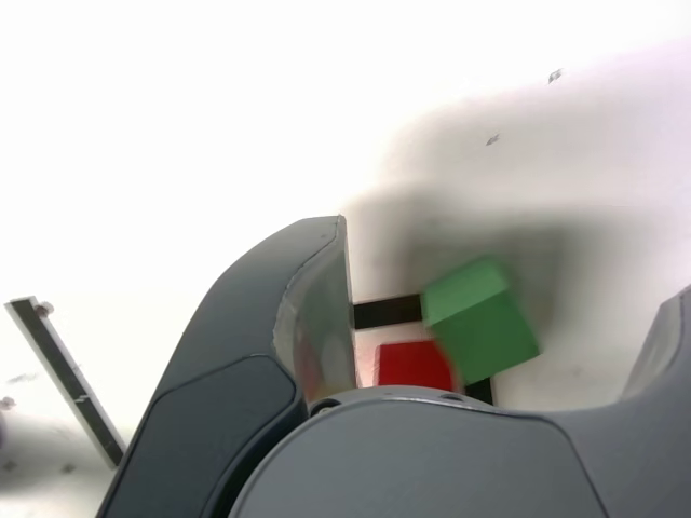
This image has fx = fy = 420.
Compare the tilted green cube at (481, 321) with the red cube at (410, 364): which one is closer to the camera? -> Closer: the tilted green cube
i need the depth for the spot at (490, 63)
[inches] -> It's 7.1 inches away.
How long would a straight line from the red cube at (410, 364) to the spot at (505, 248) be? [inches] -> 3.1 inches
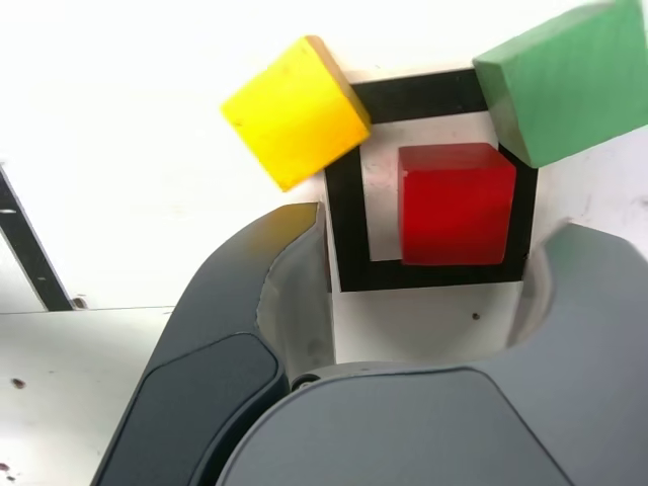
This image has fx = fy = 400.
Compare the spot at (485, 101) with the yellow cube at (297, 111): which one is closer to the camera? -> Closer: the yellow cube at (297, 111)
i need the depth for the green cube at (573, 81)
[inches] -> It's 4.9 inches away.
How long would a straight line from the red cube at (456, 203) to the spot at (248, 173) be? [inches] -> 3.9 inches
